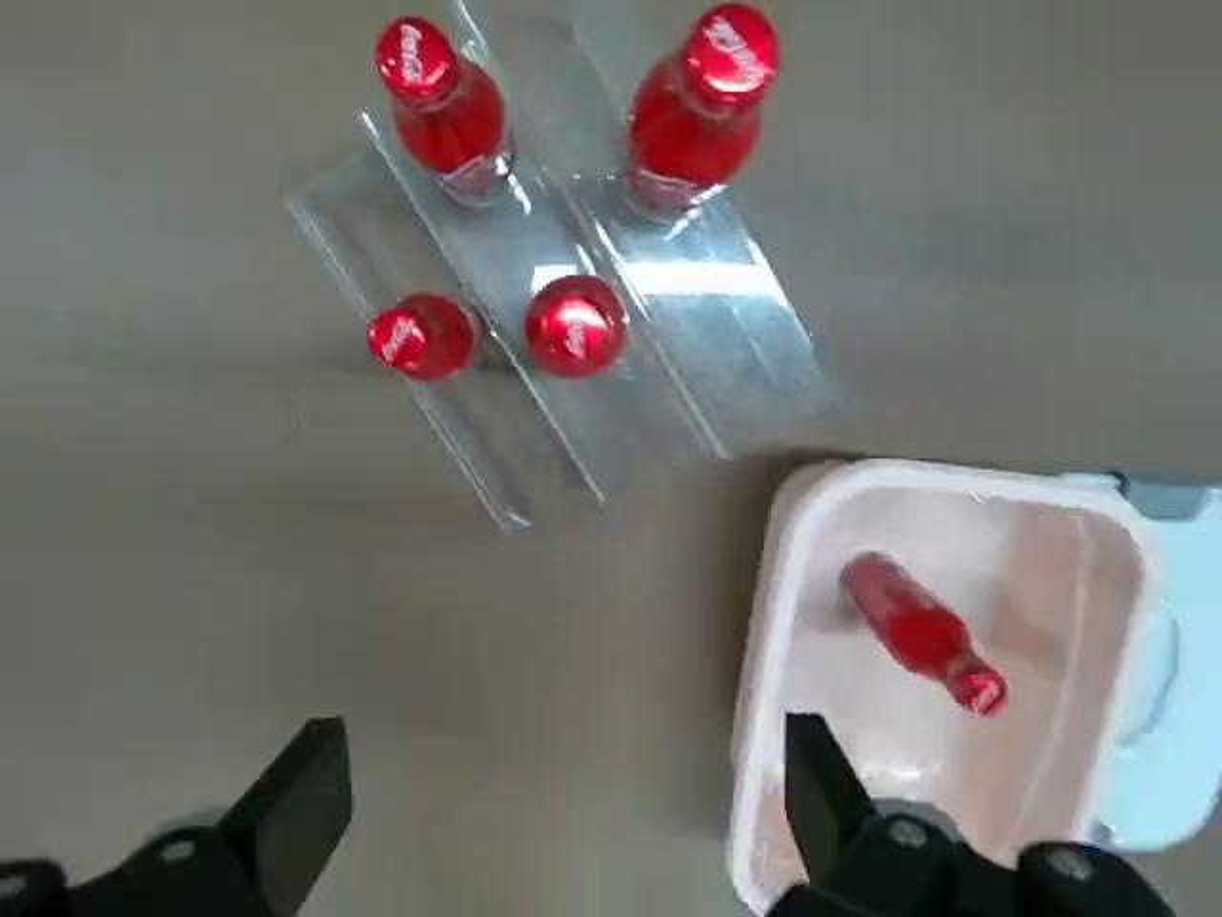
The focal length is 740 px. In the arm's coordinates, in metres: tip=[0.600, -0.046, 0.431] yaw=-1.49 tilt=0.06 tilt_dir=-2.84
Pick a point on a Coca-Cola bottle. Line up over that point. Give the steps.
Coca-Cola bottle: at (694, 123)
Where the gripper would land: (596, 435)
Gap right in the picture ≈ 0.039 m
Gap up in the picture ≈ 0.152 m
Picture right, in the arm's axes = (cos(yaw), sin(yaw)) = (cos(-1.49), sin(-1.49)) = (0.081, -0.997)
Picture up, in the arm's axes = (-sin(yaw), cos(yaw)) = (0.997, 0.081)
Move = gap right × picture right + gap up × picture up = 0.039 × (0.081, -0.997) + 0.152 × (0.997, 0.081) = (0.155, -0.027) m
Goal = tip + move = (0.600, -0.046) + (0.155, -0.027) = (0.755, -0.073) m
Distance to move = √(0.155² + (-0.027)²) = 0.157 m
Lined up before moving (within 0.02 m)? 0.157 ≥ 0.02, so no
